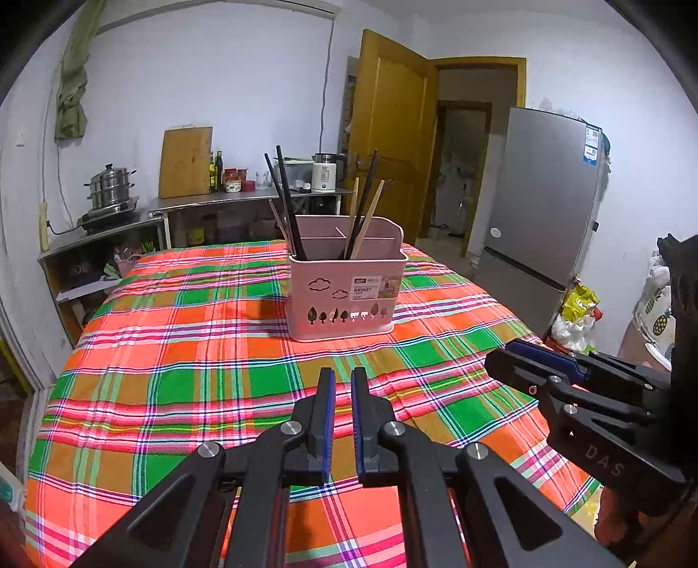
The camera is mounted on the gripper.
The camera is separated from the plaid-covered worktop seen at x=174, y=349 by 28.4 centimetres.
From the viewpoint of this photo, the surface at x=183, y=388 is 24.1 centimetres away.
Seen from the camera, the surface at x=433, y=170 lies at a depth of 314.2 centimetres.
